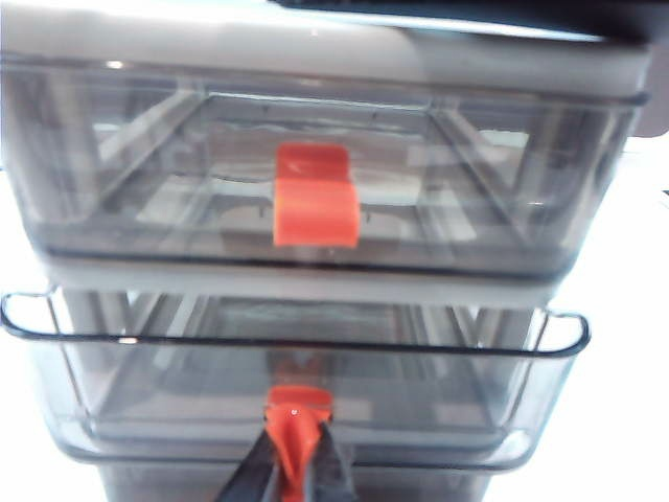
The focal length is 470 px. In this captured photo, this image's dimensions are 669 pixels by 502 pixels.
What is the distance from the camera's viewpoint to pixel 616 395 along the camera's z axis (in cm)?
22.7

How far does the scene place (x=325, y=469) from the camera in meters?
0.082

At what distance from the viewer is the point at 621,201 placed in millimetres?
454

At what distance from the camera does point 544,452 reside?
0.642 feet

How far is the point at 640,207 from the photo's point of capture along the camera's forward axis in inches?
17.47

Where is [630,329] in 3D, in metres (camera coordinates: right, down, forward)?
(0.165, 0.045, 0.274)

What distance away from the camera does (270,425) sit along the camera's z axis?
9.1 cm

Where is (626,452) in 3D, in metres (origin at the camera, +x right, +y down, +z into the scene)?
(0.118, 0.083, 0.198)

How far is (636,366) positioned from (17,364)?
0.301m

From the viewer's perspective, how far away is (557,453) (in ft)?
0.641

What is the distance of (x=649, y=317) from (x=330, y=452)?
27.4 cm

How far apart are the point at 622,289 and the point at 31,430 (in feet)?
1.094

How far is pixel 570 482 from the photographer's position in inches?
7.24

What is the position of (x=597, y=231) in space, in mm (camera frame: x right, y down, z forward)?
(208, -17, 390)

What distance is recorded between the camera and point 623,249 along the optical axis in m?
0.365
